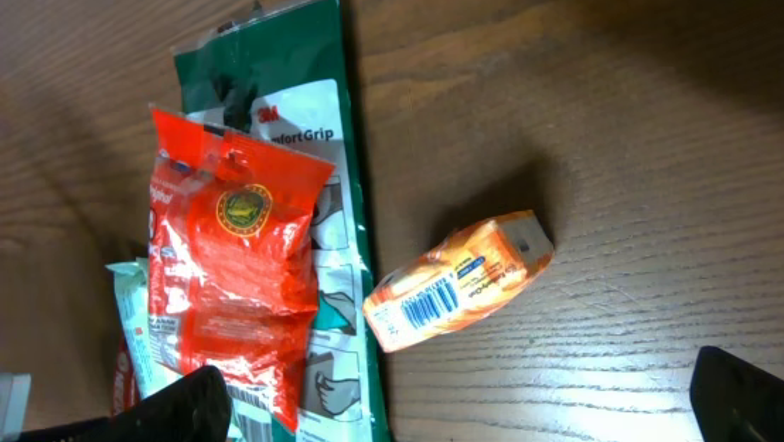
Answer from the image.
If a curtain were drawn across the photo starting from the left edge, would the long dark green pouch be hidden before the centre is? Answer: yes
When the long dark green pouch is spotted after the orange packet at (439, 295) during a straight side-to-side glance across the photo, toward which side, left or right, is the glance moving? Answer: left
When the red snack bag at (237, 186) is dragged toward the photo's centre, which side of it trails, right or left? Answer: left
